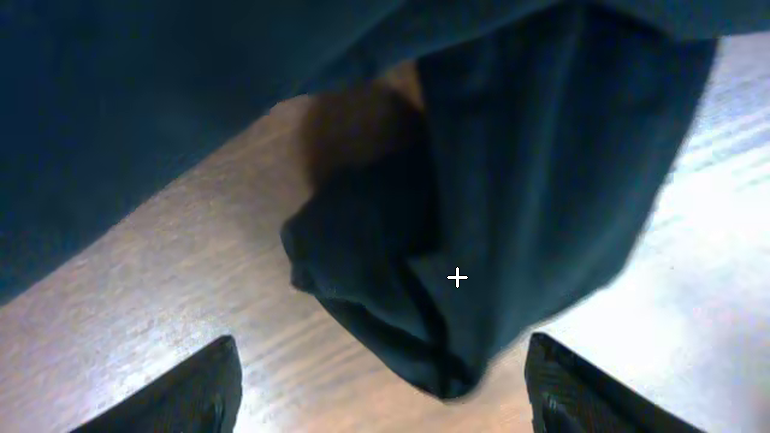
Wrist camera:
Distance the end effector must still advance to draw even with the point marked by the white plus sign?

0.8 in.

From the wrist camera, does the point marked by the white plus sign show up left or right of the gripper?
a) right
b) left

a

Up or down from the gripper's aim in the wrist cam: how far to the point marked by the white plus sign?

0.4 in up.

